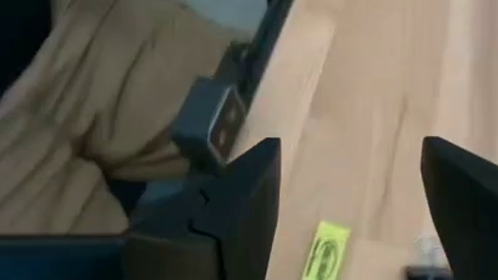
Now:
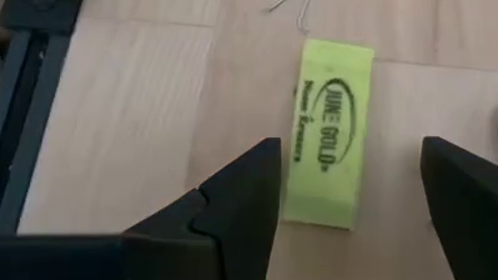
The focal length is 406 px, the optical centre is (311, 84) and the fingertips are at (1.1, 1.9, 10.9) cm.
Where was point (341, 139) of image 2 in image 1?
[328, 269]
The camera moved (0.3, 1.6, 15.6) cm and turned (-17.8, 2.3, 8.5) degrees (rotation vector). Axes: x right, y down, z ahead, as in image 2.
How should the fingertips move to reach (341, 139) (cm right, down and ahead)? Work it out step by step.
Same point in image 1: (328, 269)
Lens distortion: small, but the parallax is too slight for a reliable depth
Estimated depth ~ 11.2 cm
Right of the camera = (x - centre x) * depth / focal length = (341 - 311) * 11.2 / 406 = 0.8 cm
Down from the camera = (y - centre y) * depth / focal length = (139 - 84) * 11.2 / 406 = 1.5 cm
Offset = (right, down, depth) - fingertips = (0.8, 1.5, 11.2) - (1.1, 1.9, 10.9) = (-0.3, -0.4, 0.3) cm
Between the fingers? yes
